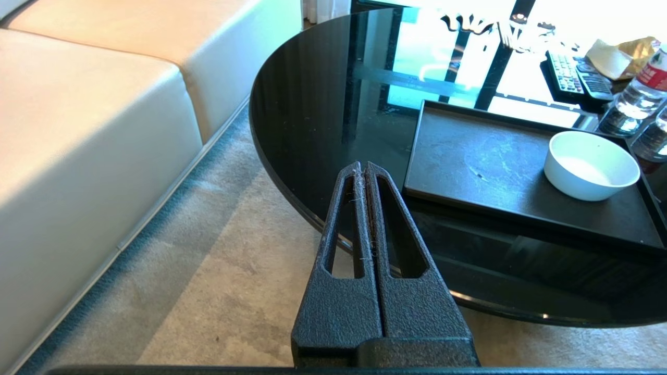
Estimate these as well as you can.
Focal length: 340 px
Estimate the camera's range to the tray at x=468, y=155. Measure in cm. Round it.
Approx. 55 cm
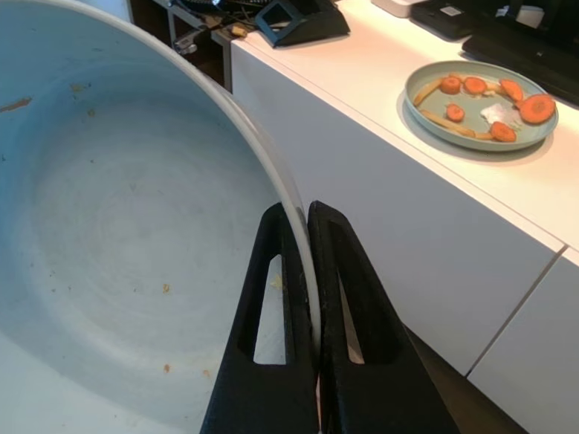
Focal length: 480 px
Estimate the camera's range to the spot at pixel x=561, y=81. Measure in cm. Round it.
Approx. 71 cm
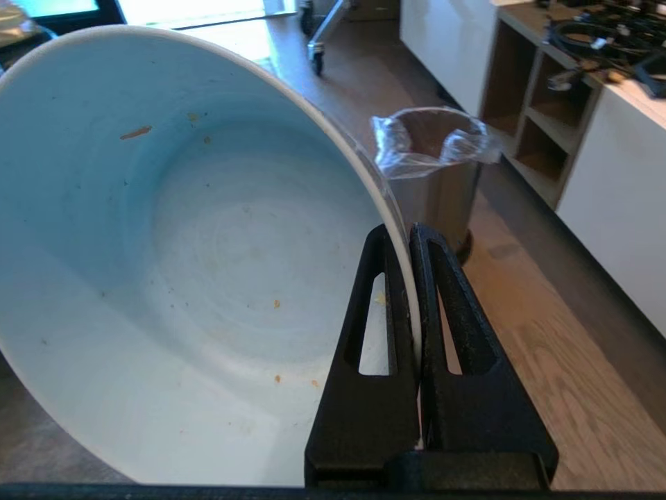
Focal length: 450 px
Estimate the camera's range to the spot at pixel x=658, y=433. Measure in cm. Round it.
Approx. 72 cm
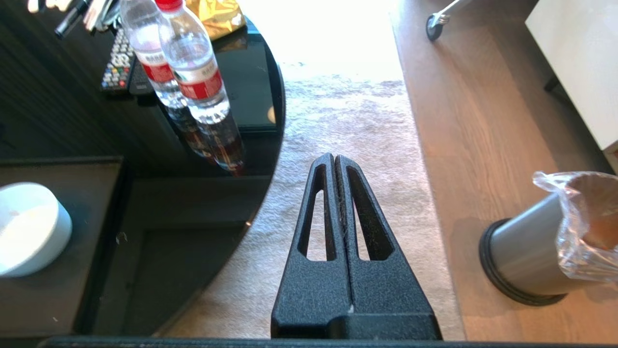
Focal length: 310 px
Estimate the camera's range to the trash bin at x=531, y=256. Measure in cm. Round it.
Approx. 73 cm
